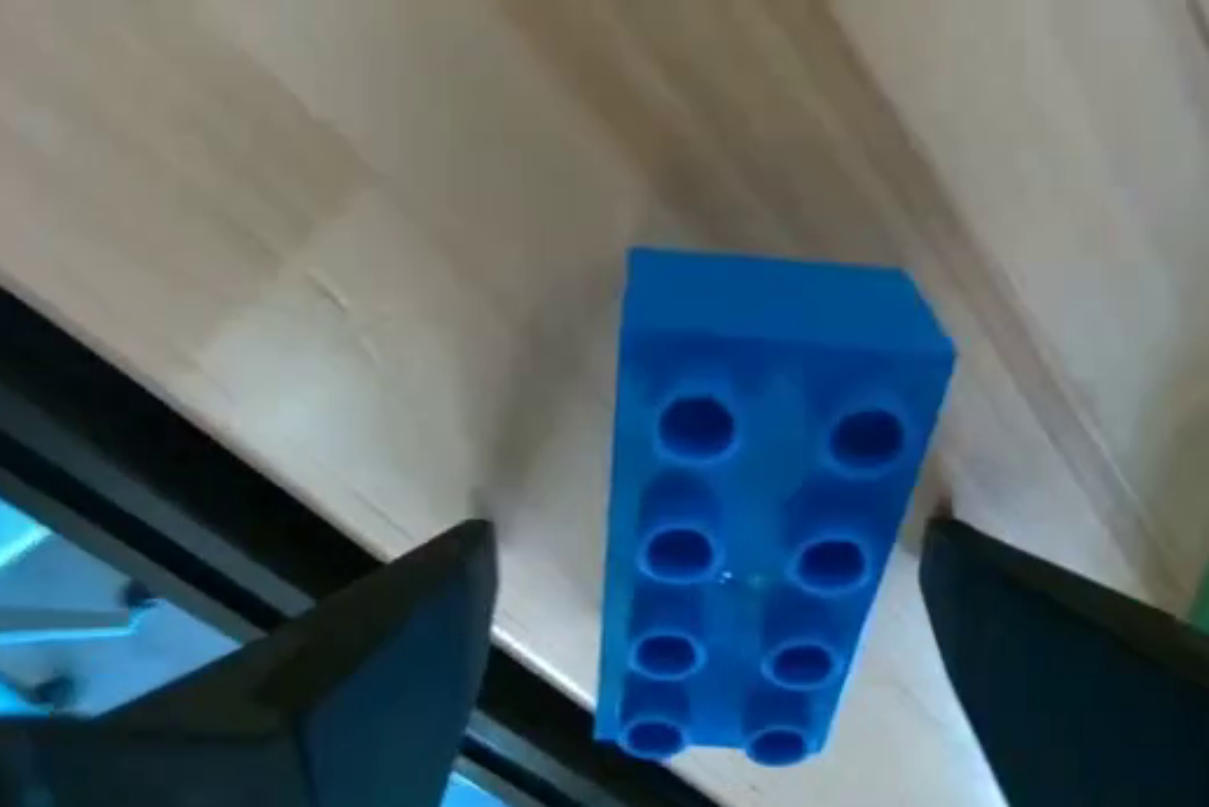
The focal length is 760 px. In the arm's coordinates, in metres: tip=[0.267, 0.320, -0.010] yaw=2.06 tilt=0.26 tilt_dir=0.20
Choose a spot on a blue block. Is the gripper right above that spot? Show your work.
Blue block: pixel (770, 574)
Going straight down, the gripper lands at: (723, 543)
Offset right in the image ~ 0.004 m
Offset up in the image ~ 0.012 m (as if seen from straight overhead; perspective puts the point's pixel below the landing spot)
Image right, in the arm's axes = (cos(yaw), sin(yaw)) = (cos(2.06), sin(2.06)) = (-0.470, 0.883)
Image up, in the arm's axes = (-sin(yaw), cos(yaw)) = (-0.883, -0.470)
Move = offset right * image right + offset up * image up = 0.004 * (-0.470, 0.883) + 0.012 * (-0.883, -0.470) = (-0.012, -0.002) m
Target = tip + move = (0.267, 0.320) + (-0.012, -0.002) = (0.255, 0.318) m
Distance to move = sqrt((-0.012)**2 + (-0.002)**2) = 0.012 m
Lined up (within 0.02 m)? 0.012 < 0.02, so yes
